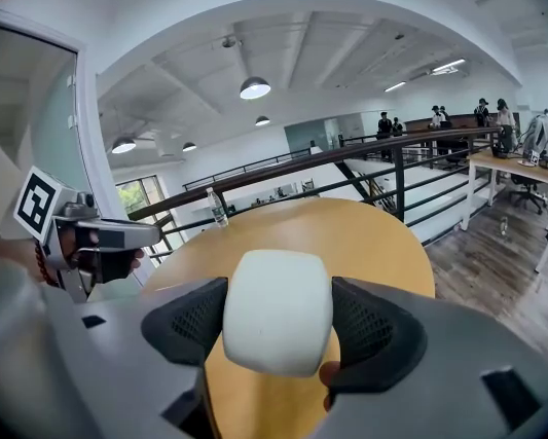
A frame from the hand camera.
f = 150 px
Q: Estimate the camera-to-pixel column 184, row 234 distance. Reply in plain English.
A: Close to 18.6 ft.
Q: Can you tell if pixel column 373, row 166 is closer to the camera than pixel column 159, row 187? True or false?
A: true
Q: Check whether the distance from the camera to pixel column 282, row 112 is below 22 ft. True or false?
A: true
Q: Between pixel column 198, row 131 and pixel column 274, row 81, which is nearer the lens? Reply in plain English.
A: I'd say pixel column 274, row 81.
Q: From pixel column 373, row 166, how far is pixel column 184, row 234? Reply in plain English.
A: Looks like 23.6 ft.
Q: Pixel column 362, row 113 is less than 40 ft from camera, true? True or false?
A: true
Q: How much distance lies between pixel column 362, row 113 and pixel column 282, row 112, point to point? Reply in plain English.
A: My estimate is 11.3 ft.
